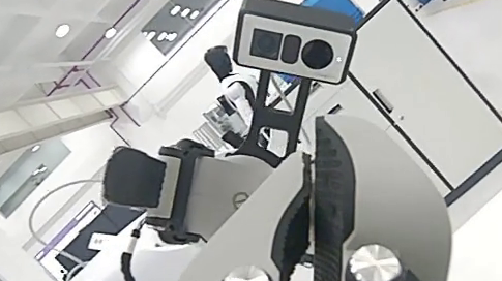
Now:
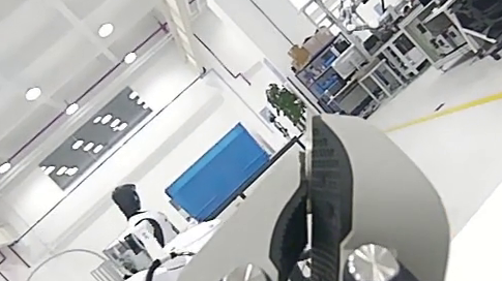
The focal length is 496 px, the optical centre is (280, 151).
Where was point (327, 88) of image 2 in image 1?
out of view
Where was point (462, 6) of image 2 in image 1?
out of view
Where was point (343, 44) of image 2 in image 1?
out of view
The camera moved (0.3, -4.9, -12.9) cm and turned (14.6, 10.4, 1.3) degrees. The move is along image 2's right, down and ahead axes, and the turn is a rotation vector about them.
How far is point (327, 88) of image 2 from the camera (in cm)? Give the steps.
Same point in image 1: out of view, so can't triangulate
Estimated depth: about 648.5 cm
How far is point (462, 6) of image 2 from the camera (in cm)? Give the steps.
Same point in image 1: out of view, so can't triangulate
Estimated depth: about 457.9 cm
